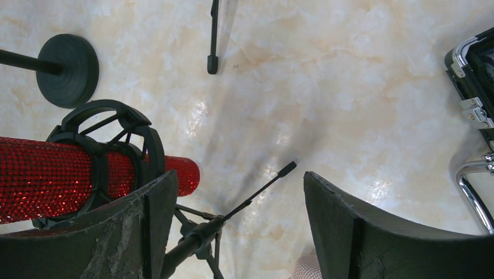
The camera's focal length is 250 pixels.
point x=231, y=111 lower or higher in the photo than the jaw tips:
higher
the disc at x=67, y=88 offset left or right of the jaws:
left 10.1 in
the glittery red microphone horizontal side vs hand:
left
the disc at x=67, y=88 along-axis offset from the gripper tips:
8.3 in
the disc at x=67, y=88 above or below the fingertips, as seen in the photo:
above
